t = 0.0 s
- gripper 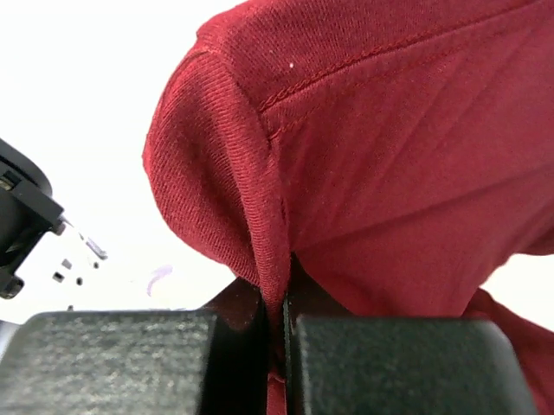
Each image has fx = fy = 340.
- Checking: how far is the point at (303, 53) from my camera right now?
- 81 mm
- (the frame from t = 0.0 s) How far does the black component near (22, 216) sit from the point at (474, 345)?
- 247 mm
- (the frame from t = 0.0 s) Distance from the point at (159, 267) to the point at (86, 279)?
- 387 mm
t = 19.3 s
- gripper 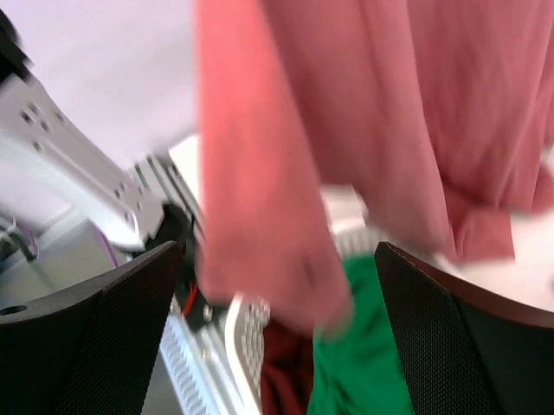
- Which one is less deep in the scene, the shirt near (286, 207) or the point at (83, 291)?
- the point at (83, 291)
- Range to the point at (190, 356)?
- 448 mm
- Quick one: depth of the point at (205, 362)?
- 438 mm
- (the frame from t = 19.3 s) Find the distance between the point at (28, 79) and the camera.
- 270 mm
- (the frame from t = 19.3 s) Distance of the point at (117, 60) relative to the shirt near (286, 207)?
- 565 mm
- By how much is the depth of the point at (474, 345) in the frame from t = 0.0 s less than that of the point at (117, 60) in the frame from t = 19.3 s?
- 543 mm
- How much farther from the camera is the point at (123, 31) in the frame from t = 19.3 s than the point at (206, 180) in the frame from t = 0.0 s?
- 467 mm
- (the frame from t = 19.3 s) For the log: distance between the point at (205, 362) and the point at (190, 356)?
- 24 mm
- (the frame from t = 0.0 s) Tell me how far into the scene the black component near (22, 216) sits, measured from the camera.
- 205 mm
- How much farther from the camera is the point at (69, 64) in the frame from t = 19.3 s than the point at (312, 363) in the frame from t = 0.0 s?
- 510 mm
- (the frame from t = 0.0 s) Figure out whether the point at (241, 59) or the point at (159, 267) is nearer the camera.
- the point at (241, 59)
